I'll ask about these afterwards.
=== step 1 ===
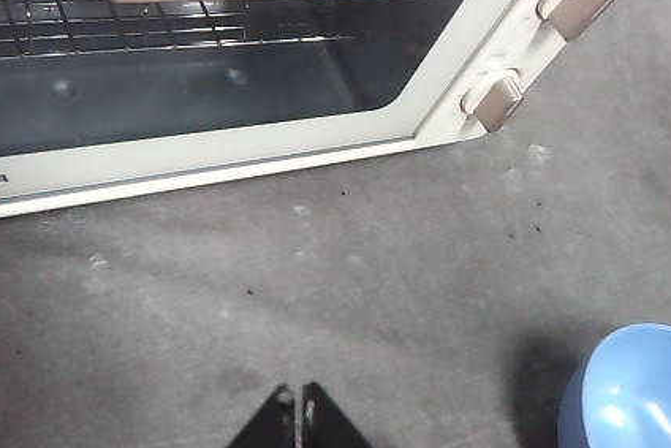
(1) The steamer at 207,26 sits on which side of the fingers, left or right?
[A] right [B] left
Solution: B
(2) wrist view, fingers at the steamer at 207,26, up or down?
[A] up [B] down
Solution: A
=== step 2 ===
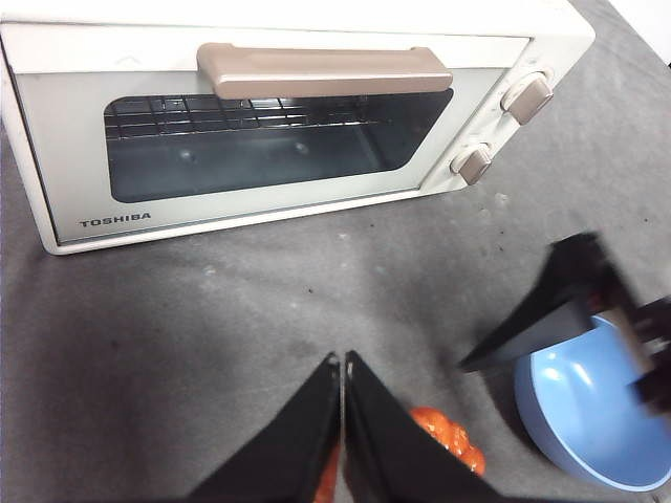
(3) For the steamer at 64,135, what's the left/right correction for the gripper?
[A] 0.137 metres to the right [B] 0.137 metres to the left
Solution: B
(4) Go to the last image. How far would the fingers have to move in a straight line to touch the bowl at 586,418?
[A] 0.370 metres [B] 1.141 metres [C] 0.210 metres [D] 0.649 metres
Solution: A
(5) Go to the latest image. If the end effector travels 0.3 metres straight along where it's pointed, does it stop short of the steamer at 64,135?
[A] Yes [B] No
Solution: B
